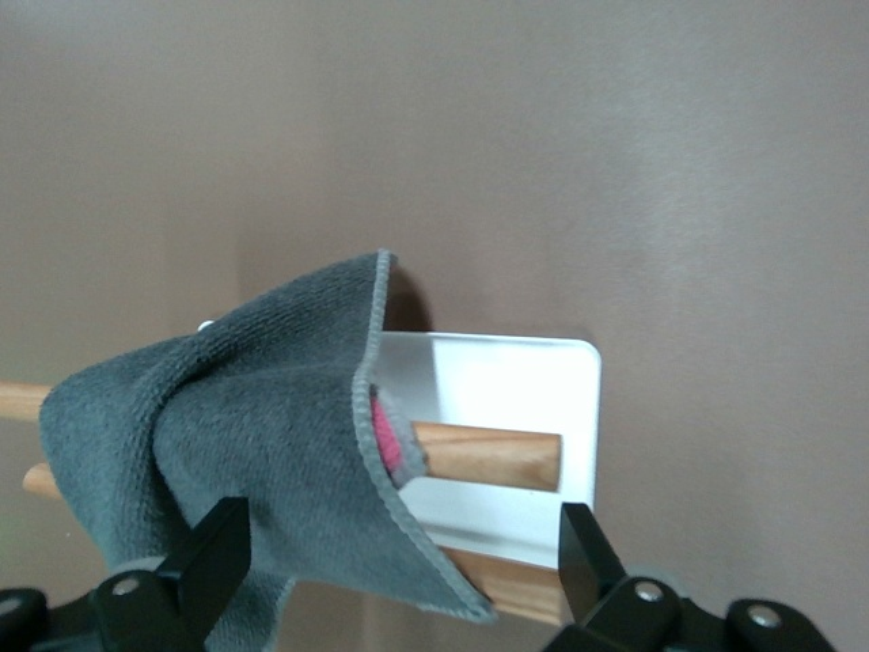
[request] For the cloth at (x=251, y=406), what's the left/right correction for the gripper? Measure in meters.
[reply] Best guess: 0.045 metres to the left.
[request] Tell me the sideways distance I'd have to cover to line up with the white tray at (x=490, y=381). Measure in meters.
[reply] For the white tray: 0.036 metres to the right.
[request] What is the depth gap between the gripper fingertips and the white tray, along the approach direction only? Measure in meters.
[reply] Close to 0.106 metres.
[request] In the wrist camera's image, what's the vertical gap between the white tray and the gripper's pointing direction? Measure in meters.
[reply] The white tray is 0.028 metres up.
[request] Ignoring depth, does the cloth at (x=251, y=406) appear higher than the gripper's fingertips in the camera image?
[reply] Yes.
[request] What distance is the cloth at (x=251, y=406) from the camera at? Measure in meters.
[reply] 0.155 metres or so.
